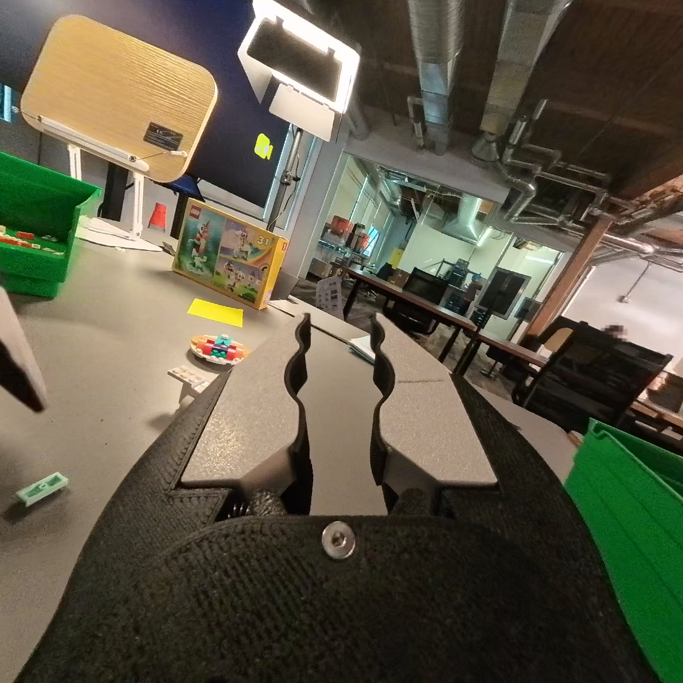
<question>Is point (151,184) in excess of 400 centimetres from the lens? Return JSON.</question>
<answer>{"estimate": false}</answer>
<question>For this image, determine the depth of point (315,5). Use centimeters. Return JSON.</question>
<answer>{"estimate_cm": 280.2}</answer>
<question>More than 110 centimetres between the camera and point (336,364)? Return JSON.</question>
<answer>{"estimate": false}</answer>
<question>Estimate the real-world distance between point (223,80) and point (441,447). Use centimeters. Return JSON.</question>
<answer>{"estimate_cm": 229.7}</answer>
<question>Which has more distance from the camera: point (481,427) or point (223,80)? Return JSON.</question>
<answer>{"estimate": "point (223,80)"}</answer>
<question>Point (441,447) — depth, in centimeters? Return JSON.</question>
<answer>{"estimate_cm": 7.1}</answer>
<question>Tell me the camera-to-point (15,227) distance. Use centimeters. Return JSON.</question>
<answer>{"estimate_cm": 44.2}</answer>
